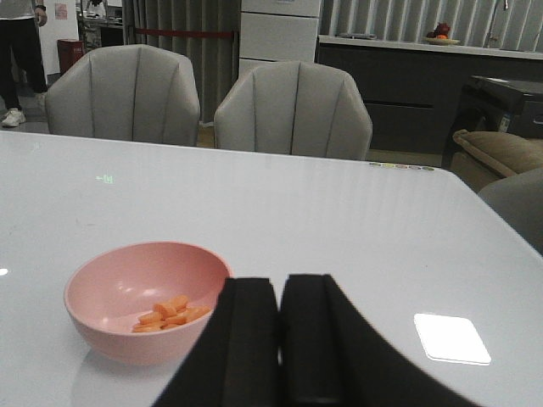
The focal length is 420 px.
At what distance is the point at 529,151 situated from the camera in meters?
1.33

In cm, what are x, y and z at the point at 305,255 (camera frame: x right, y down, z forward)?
(4.7, 7.8, 52.9)

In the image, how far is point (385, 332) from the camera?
40.5cm

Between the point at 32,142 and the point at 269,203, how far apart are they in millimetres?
538

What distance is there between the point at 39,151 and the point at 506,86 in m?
1.76

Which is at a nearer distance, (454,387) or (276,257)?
(454,387)

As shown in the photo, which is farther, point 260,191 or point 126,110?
point 126,110

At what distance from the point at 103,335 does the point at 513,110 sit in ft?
5.80

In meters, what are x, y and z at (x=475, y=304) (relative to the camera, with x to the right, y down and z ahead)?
(0.225, 0.121, 0.459)

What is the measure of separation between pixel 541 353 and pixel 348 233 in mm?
261

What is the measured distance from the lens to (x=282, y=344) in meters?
0.09

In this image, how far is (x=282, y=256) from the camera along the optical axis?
0.52 metres

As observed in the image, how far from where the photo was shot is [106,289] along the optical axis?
1.274 ft

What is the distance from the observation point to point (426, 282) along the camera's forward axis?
49.2 centimetres

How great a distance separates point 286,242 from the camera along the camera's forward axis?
556mm

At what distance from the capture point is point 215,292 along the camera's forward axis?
400mm

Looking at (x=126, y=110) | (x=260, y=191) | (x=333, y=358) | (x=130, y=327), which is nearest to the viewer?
(x=333, y=358)

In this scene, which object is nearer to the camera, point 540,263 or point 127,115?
point 540,263

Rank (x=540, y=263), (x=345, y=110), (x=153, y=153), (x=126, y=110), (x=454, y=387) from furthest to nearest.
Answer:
1. (x=126, y=110)
2. (x=345, y=110)
3. (x=153, y=153)
4. (x=540, y=263)
5. (x=454, y=387)

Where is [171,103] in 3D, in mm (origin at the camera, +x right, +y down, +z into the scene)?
(-306, -283, 1319)

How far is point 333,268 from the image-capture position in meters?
0.51

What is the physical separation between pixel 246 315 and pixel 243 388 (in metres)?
0.02

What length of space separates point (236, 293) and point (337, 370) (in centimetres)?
3.3
